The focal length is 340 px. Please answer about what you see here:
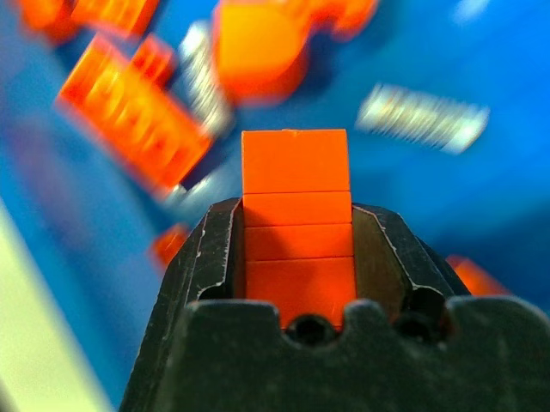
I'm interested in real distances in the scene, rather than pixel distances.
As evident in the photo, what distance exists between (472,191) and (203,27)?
0.132 m

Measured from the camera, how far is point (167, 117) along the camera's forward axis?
0.131m

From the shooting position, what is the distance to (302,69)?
13.1 cm

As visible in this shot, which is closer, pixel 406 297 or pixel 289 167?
pixel 406 297

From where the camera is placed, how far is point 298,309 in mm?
95

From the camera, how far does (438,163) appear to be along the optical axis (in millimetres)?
134

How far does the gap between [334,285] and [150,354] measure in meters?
0.054

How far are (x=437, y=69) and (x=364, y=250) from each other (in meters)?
0.094

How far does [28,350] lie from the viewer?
0.145m

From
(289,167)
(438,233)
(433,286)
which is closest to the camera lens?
(433,286)

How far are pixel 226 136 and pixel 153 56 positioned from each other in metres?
0.047

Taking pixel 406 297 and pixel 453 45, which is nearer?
pixel 406 297

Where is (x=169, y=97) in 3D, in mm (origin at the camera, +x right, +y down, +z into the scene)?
(-43, -46, 143)

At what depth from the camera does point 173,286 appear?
67mm

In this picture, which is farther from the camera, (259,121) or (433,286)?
(259,121)

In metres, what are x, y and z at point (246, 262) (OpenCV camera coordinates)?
(-0.007, 0.016, 0.098)

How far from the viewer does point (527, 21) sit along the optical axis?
0.137m

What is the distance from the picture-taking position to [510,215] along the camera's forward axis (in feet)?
0.432

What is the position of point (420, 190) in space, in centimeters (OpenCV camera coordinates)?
(5.8, -0.6, 13.2)

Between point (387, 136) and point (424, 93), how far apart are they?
0.99 inches

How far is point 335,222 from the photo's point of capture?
0.101 meters

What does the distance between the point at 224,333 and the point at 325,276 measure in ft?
0.161

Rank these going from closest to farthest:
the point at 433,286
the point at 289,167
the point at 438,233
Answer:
the point at 433,286 → the point at 289,167 → the point at 438,233
